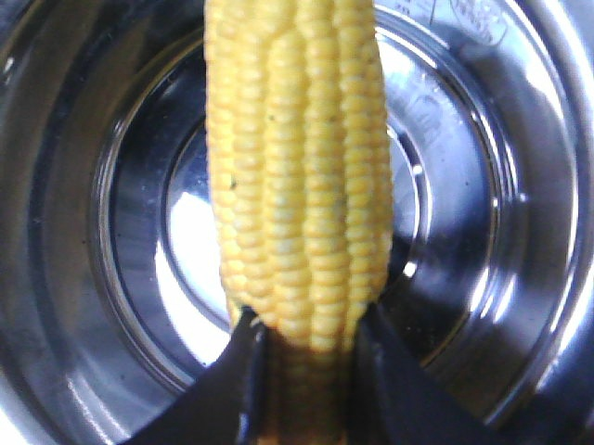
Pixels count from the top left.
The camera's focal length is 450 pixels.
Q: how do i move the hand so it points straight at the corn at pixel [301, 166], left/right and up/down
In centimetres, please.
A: 0.1 cm left / 4.9 cm up
